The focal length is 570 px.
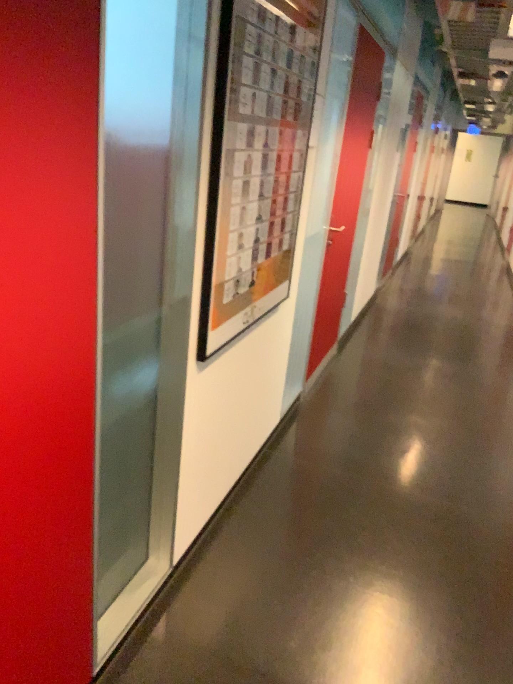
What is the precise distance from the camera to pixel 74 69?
100 cm

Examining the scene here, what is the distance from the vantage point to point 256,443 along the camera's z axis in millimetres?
2807

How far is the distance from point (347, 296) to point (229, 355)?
272cm

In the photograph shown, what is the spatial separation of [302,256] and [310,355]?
3.23 feet

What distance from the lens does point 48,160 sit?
0.99 meters

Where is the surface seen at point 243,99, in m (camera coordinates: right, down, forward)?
(-0.04, -0.69, 1.68)

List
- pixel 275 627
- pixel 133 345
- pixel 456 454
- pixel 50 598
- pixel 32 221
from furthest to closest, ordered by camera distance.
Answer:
pixel 456 454 > pixel 275 627 > pixel 133 345 > pixel 50 598 > pixel 32 221

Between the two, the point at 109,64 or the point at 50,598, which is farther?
the point at 50,598

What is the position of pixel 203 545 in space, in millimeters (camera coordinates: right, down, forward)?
(-205, 823, 2236)

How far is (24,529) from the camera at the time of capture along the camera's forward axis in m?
1.14

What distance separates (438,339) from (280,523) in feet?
10.00

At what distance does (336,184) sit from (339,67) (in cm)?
68

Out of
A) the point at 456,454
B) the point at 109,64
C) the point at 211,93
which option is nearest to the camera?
the point at 109,64

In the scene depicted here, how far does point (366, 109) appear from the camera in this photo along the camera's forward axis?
3707 millimetres

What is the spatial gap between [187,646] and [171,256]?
1206mm

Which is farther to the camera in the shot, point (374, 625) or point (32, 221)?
point (374, 625)

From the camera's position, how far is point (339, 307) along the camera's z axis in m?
4.30

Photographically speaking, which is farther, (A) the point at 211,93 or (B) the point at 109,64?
(A) the point at 211,93

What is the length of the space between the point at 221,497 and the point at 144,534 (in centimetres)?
54

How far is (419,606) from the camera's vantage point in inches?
80.6

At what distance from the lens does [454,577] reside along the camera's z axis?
2.21 meters

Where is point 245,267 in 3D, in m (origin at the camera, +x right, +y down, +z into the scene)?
(-0.03, -0.24, 2.02)

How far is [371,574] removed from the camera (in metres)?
2.18
